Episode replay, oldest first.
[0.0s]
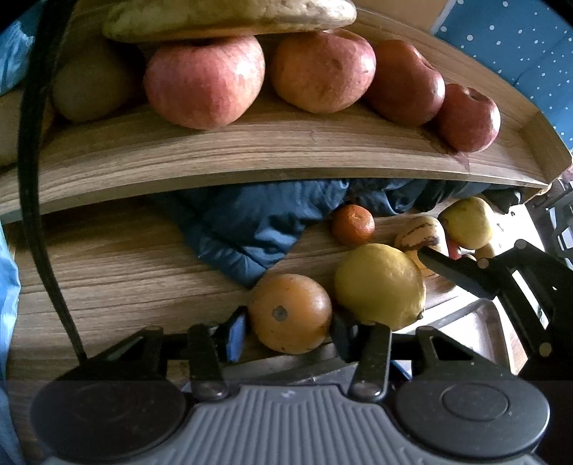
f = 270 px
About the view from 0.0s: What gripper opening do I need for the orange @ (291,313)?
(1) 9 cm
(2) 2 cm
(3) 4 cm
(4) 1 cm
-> 3
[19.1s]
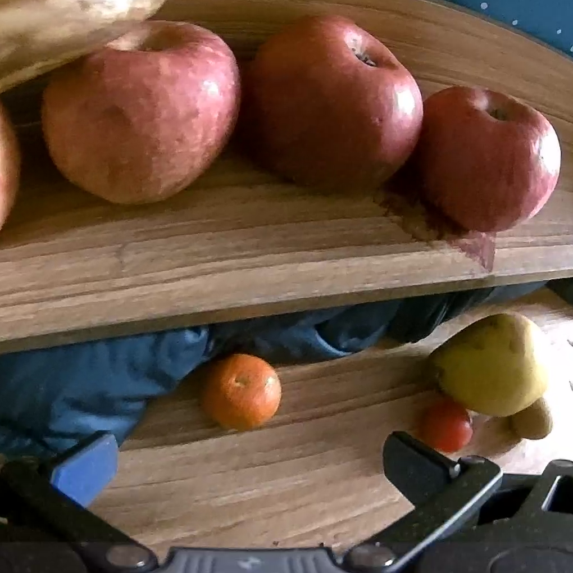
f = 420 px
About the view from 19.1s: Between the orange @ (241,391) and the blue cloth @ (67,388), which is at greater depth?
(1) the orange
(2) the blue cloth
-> 1
